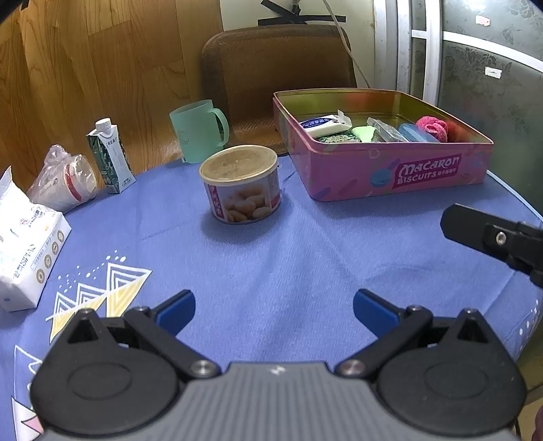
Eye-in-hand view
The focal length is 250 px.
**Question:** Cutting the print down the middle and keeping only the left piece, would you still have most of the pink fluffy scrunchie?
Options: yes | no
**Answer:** no

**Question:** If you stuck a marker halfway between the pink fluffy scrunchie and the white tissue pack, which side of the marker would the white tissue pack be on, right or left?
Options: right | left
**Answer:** left

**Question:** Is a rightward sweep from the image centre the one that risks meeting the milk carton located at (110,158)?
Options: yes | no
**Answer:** no

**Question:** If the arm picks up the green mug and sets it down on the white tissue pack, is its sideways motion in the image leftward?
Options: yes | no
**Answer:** no

